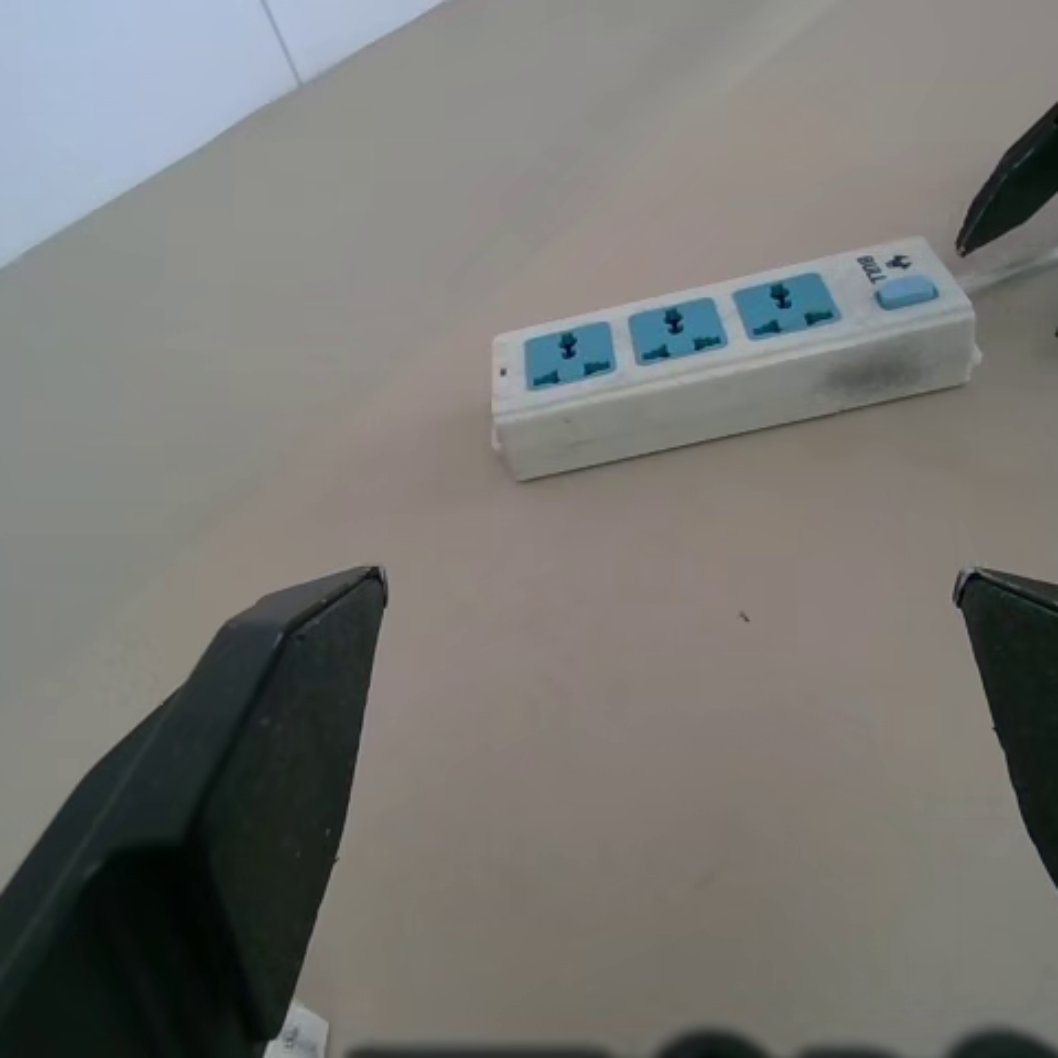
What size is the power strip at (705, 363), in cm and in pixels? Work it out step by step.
Physical span ≈ 16.8 cm
Edges: (492, 411), (970, 304)
Span in pixels = √((970 − 492)² + (411 − 304)²) = 490 px
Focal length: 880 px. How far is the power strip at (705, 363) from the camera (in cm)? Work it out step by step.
Depth = focal length × physical span ÷ span in pixels = 880 × 16.8 ÷ 490 = 30.2 cm
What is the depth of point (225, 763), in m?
0.062
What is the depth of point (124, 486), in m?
0.387
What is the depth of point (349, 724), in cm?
8.9
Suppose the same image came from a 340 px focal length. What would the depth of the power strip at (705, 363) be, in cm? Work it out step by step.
Depth = focal length × physical span ÷ span in pixels = 340 × 16.8 ÷ 490 = 11.7 cm
